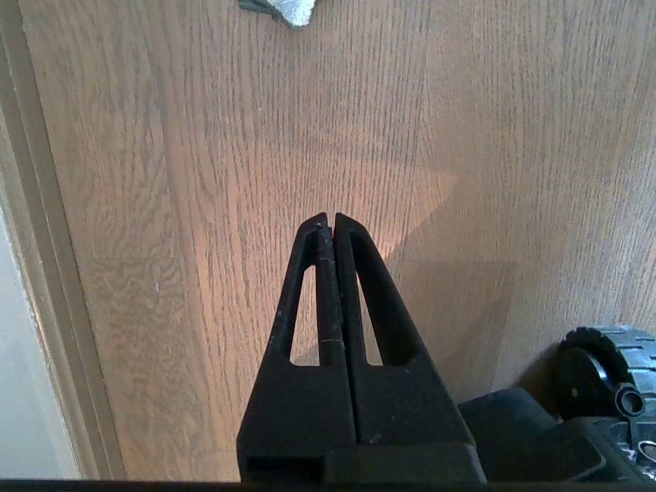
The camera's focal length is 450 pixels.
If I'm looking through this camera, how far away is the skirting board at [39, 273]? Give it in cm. around 40.9 centimeters
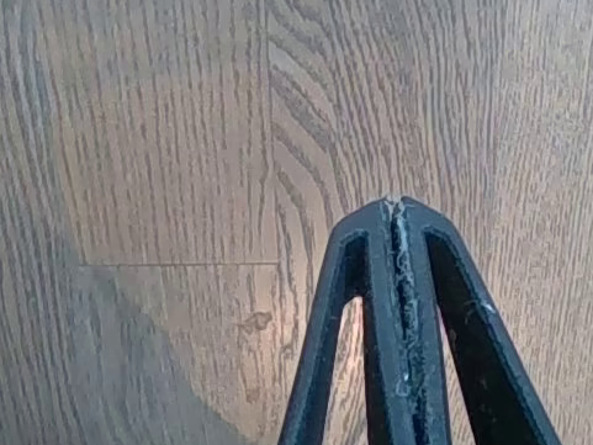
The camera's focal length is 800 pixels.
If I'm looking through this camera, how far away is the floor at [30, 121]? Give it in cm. around 45.2 centimeters
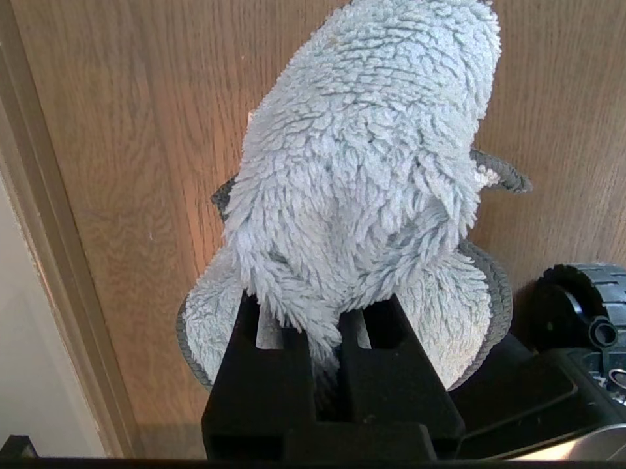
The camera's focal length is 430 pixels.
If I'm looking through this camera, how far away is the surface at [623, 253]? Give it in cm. around 55.3 centimeters
